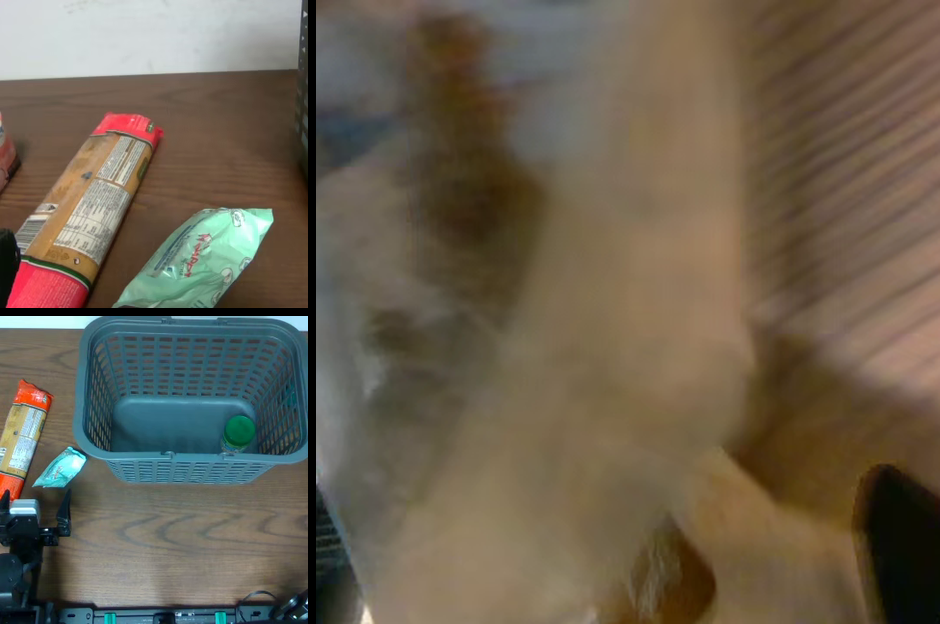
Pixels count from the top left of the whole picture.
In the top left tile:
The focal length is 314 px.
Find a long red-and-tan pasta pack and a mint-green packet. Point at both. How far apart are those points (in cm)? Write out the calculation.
Long red-and-tan pasta pack: pixel (93, 203), depth ~ 29.5 cm
Mint-green packet: pixel (205, 251), depth ~ 22.7 cm
Gap across the image ~ 9.9 cm
Depth gap = 29.5 - 22.7 = 6.8 cm
Straight-line distance = sqrt(gap across the image**2 + depth gap**2) = sqrt(9.9**2 + 6.8**2) = 12.0 cm
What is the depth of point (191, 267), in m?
0.218
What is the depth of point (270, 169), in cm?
36.8
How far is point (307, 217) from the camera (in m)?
0.307
